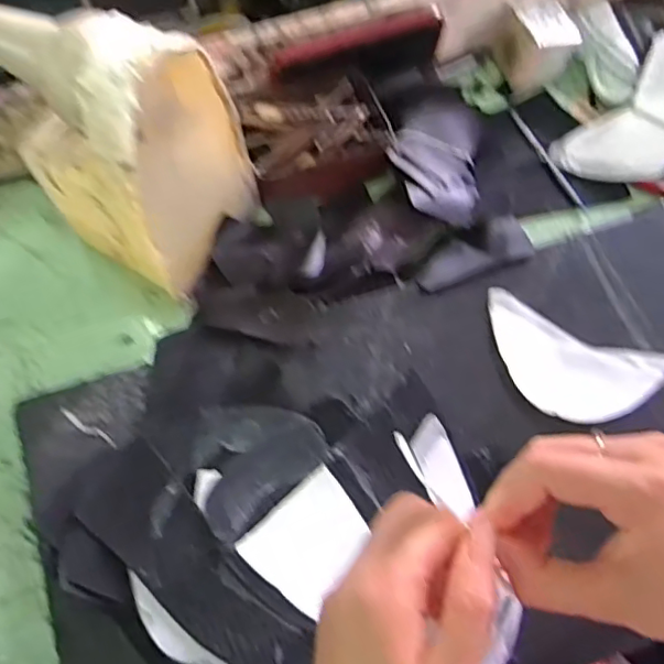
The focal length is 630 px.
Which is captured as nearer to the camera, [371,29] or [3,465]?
[3,465]

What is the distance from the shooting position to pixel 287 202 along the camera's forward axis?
55.1 cm

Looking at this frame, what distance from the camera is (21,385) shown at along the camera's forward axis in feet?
1.633

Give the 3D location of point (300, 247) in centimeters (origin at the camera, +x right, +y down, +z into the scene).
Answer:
(-2.7, -7.1, 53.7)

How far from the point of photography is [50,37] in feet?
1.212

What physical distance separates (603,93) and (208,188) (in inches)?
15.60

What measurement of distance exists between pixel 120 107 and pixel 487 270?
298mm

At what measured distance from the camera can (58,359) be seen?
0.507 m

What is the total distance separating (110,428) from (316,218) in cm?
24.0

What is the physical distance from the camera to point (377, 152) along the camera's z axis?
56.6 cm

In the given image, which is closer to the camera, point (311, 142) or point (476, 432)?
point (476, 432)

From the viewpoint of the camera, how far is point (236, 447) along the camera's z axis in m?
0.419

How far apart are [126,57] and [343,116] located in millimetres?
243

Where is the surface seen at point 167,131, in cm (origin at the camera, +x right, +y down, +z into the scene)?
(-10.4, -12.8, 41.3)

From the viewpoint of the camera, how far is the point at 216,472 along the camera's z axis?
0.414 meters

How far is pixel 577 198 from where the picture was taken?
0.574 meters

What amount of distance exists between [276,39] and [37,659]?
0.501m

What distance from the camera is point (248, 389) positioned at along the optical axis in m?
0.458

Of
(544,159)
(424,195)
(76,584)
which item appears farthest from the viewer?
(544,159)

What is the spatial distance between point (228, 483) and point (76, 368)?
179 millimetres

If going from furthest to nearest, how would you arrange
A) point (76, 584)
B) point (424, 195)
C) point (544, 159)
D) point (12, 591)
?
point (544, 159) > point (424, 195) > point (12, 591) > point (76, 584)

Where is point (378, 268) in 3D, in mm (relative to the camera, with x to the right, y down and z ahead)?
(39, -54, 534)
